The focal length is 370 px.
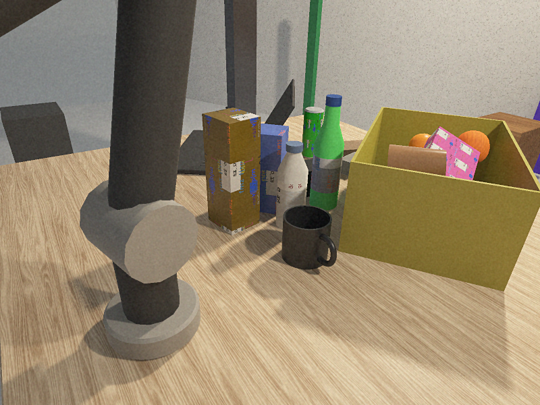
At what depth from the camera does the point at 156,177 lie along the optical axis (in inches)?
15.02

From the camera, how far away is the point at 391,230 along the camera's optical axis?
1.973ft

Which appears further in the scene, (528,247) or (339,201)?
(339,201)

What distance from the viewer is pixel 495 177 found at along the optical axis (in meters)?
0.760

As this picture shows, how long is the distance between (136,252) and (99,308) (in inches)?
8.17

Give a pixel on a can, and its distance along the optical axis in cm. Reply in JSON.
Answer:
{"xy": [311, 129], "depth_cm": 99.7}

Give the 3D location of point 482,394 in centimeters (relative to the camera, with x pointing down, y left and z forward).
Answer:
(21.8, -24.1, 42.2)

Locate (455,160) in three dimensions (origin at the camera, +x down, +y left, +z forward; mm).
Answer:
(-74, -327, 654)

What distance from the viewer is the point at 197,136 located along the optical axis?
115.2cm

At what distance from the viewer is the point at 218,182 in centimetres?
67.0

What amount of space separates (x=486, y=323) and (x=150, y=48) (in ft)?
1.775

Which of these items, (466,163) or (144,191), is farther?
(466,163)

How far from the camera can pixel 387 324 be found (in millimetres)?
511

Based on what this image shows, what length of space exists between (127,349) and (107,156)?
70.9 cm

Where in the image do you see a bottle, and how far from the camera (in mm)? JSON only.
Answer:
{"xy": [291, 180], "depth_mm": 661}

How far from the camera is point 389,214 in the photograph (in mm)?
591

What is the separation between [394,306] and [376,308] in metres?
0.029

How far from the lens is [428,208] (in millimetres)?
563

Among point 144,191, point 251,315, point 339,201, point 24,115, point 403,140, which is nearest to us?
point 144,191

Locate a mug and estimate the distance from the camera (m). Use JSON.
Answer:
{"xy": [307, 241], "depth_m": 0.584}
